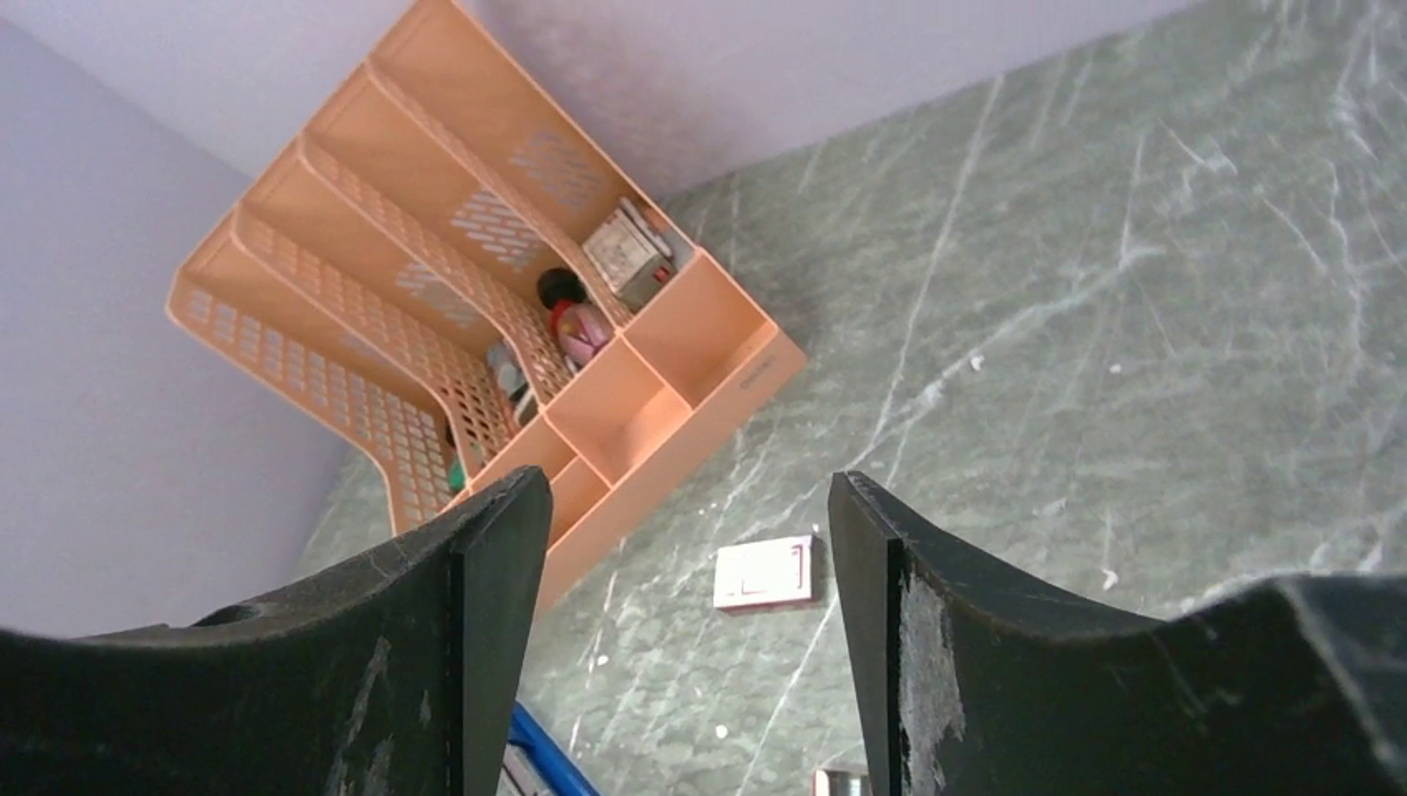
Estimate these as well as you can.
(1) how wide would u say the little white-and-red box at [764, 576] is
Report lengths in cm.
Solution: about 3.9 cm
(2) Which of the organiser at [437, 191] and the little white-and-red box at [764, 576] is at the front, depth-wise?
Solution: the little white-and-red box
